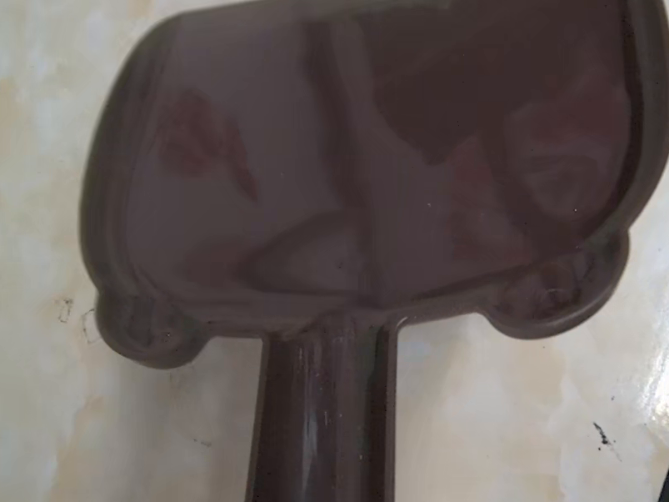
**Question:** Tell me how far it is between point <657, 288> and point <29, 383>. Measure in cm. No need to be exact.
**Answer:** 25 cm.

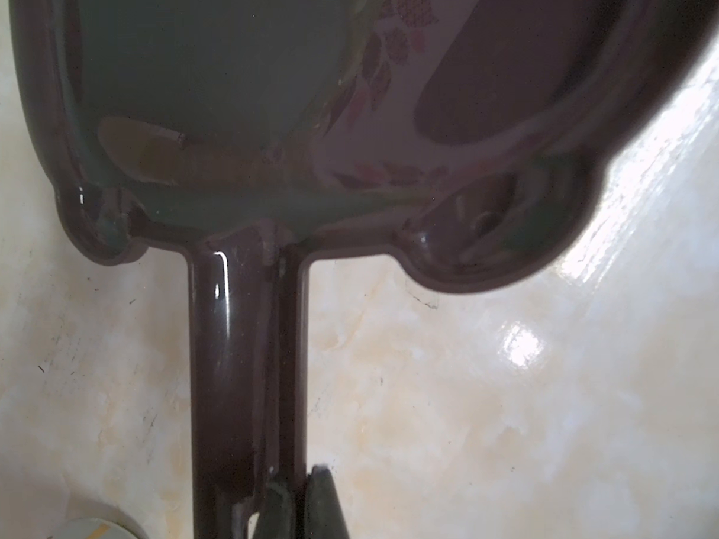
**Question:** Tell me how far it is between point <315, 536> and point <648, 456>. Measure in cm. No need to be exact.
**Answer:** 15 cm.

